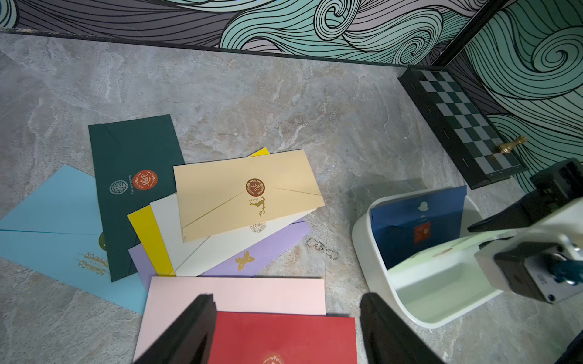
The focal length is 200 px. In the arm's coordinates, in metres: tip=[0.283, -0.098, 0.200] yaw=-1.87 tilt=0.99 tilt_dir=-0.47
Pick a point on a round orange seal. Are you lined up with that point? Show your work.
Round orange seal: at (144, 181)
Spot straight below the gripper: (249, 304)
Gap right in the image: about -0.159 m
Gap up in the image: about 0.143 m
Image right, in the arm's axes = (cos(yaw), sin(yaw)) = (cos(-1.87), sin(-1.87)) = (-0.295, -0.956)
Image up, in the arm's axes = (-sin(yaw), cos(yaw)) = (0.956, -0.295)
Move = gap right * image right + gap up * image up = -0.159 * (-0.295, -0.956) + 0.143 * (0.956, -0.295) = (0.184, 0.110) m
Goal = tip + move = (0.283, -0.098) + (0.184, 0.110) = (0.467, 0.012) m
Distance to move = sqrt(0.184^2 + 0.110^2) = 0.214 m
Lined up (within 0.02 m)? 0.214 >= 0.02, so no
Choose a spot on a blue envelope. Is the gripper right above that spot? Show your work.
Blue envelope: at (51, 230)
Spot straight below the gripper: (249, 304)
Gap right in the image: about -0.239 m
Gap up in the image: about 0.072 m
Image right, in the arm's axes = (cos(yaw), sin(yaw)) = (cos(-1.87), sin(-1.87)) = (-0.295, -0.956)
Image up, in the arm's axes = (-sin(yaw), cos(yaw)) = (0.956, -0.295)
Move = gap right * image right + gap up * image up = -0.239 * (-0.295, -0.956) + 0.072 * (0.956, -0.295) = (0.139, 0.207) m
Goal = tip + move = (0.283, -0.098) + (0.139, 0.207) = (0.422, 0.109) m
Distance to move = sqrt(0.139^2 + 0.207^2) = 0.249 m
Lined up (within 0.02 m)? 0.249 >= 0.02, so no
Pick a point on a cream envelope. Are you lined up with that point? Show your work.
Cream envelope: at (233, 193)
Spot straight below the gripper: (249, 304)
Gap right in the image: about -0.036 m
Gap up in the image: about 0.140 m
Image right, in the arm's axes = (cos(yaw), sin(yaw)) = (cos(-1.87), sin(-1.87)) = (-0.295, -0.956)
Image up, in the arm's axes = (-sin(yaw), cos(yaw)) = (0.956, -0.295)
Move = gap right * image right + gap up * image up = -0.036 * (-0.295, -0.956) + 0.140 * (0.956, -0.295) = (0.144, -0.007) m
Goal = tip + move = (0.283, -0.098) + (0.144, -0.007) = (0.427, -0.105) m
Distance to move = sqrt(0.144^2 + (-0.007)^2) = 0.144 m
Lined up (within 0.02 m)? 0.144 >= 0.02, so no
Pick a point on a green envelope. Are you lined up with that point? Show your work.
Green envelope: at (134, 147)
Spot straight below the gripper: (249, 304)
Gap right in the image: about -0.187 m
Gap up in the image: about 0.193 m
Image right, in the arm's axes = (cos(yaw), sin(yaw)) = (cos(-1.87), sin(-1.87)) = (-0.295, -0.956)
Image up, in the arm's axes = (-sin(yaw), cos(yaw)) = (0.956, -0.295)
Move = gap right * image right + gap up * image up = -0.187 * (-0.295, -0.956) + 0.193 * (0.956, -0.295) = (0.240, 0.122) m
Goal = tip + move = (0.283, -0.098) + (0.240, 0.122) = (0.523, 0.024) m
Distance to move = sqrt(0.240^2 + 0.122^2) = 0.269 m
Lined up (within 0.02 m)? 0.269 >= 0.02, so no
